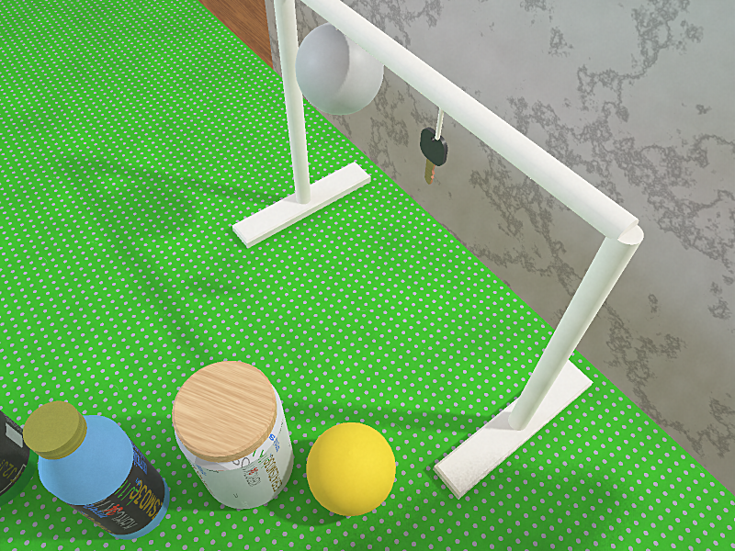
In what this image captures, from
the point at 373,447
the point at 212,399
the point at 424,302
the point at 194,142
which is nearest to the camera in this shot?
the point at 212,399

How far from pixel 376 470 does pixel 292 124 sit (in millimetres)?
315

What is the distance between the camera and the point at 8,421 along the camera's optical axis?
1.473 feet

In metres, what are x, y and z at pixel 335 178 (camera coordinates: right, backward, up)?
(-0.035, -0.658, 0.108)

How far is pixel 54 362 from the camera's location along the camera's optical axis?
1.746 ft

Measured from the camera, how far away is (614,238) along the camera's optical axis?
29.5 cm

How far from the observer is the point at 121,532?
1.405 ft

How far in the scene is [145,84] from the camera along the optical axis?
76.8 centimetres

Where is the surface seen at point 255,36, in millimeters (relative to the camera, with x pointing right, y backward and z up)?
(-396, -2101, 848)

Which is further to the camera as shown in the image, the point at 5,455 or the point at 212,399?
the point at 5,455

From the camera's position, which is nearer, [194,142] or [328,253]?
[328,253]

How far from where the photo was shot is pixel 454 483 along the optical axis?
0.464m

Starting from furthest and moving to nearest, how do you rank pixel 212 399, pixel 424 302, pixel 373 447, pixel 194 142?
pixel 194 142
pixel 424 302
pixel 373 447
pixel 212 399

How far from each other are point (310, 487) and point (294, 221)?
29.1 centimetres

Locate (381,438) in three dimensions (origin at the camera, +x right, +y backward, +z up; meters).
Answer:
(0.011, -0.442, -0.122)

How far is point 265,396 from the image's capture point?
39.0 centimetres

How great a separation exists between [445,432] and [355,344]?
0.114 meters

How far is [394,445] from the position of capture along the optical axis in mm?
493

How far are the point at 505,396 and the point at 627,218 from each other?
0.266 meters

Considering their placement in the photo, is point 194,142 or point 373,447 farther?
point 194,142

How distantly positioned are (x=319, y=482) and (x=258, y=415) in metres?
0.078

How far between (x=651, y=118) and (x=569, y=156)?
0.142 meters

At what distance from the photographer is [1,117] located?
2.380 feet
